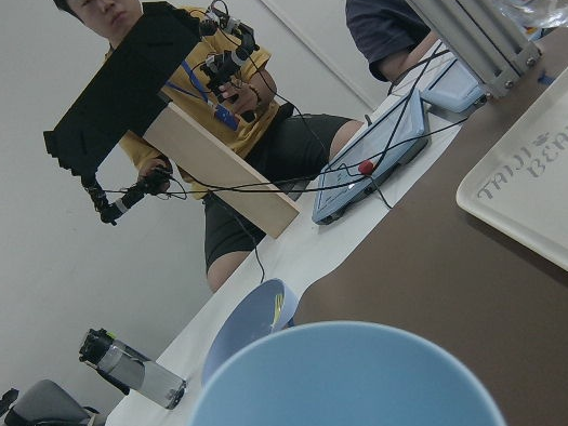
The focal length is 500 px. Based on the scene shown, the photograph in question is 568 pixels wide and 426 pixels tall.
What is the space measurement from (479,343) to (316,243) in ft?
2.14

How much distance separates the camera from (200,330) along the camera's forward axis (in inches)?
49.18

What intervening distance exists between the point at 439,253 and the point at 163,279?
2.23 metres

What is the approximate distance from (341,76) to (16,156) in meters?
1.54

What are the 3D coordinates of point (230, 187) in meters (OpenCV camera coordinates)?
(-0.125, -0.060, 1.193)

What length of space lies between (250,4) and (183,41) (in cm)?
135.0

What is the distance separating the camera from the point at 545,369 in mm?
307

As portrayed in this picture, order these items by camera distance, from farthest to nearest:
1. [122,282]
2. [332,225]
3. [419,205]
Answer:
[122,282] → [332,225] → [419,205]

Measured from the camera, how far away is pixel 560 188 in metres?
0.40

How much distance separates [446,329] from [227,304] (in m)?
0.86

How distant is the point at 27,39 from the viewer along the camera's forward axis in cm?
220.5

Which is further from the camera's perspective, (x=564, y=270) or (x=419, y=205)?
(x=419, y=205)

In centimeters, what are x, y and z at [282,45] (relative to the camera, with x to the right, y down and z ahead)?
(-0.4, -77.9, 237.4)

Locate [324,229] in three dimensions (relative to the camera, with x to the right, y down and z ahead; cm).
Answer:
(8.2, 3.5, 103.1)

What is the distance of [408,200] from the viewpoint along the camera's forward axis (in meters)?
0.59

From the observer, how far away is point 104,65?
1.08m

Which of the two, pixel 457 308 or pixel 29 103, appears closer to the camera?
pixel 457 308

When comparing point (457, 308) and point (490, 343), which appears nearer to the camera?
point (490, 343)

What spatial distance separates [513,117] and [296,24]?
200.1cm

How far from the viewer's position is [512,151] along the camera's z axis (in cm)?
48.0

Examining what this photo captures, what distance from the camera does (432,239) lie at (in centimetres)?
50.1

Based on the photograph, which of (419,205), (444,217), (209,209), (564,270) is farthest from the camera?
(209,209)

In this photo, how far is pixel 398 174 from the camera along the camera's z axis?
0.91 meters
